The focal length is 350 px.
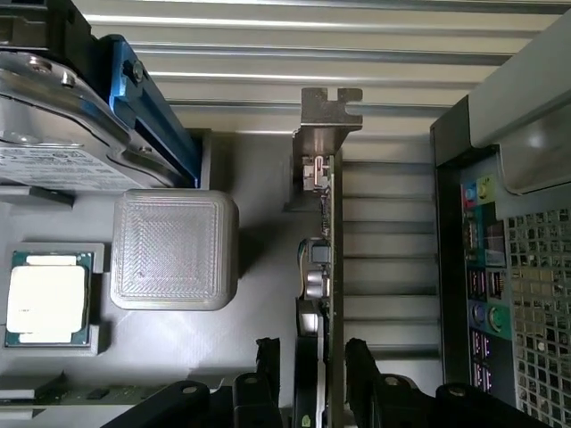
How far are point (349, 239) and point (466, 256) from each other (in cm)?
7.0

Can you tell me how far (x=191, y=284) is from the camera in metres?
0.080

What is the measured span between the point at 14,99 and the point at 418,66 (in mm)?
239

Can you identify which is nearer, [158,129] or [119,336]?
[158,129]

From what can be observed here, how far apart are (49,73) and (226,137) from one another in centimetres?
15.3

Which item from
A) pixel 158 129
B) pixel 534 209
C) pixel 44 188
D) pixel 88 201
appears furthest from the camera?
pixel 88 201

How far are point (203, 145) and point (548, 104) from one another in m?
0.154

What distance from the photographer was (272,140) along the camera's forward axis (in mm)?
233

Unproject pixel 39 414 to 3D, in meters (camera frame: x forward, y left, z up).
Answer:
(0.203, 0.143, -0.115)

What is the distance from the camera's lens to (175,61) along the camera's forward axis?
24.1cm

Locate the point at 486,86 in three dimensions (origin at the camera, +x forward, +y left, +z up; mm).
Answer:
(169, -98, 64)

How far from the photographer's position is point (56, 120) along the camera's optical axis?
99 mm

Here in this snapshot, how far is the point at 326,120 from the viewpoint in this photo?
10.8 centimetres

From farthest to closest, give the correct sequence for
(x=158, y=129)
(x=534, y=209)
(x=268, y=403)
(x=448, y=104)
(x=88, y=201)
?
(x=448, y=104)
(x=88, y=201)
(x=534, y=209)
(x=158, y=129)
(x=268, y=403)

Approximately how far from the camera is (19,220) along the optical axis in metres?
0.217

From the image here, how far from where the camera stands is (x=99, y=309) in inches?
8.37

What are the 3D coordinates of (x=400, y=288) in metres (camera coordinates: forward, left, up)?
(0.227, -0.075, -0.046)

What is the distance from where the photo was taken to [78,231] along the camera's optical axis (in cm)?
21.8

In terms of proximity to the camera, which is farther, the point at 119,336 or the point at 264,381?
the point at 119,336

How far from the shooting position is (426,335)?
0.224 m

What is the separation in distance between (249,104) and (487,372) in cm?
21.5

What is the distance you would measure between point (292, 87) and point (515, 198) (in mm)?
152

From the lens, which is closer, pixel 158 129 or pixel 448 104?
pixel 158 129
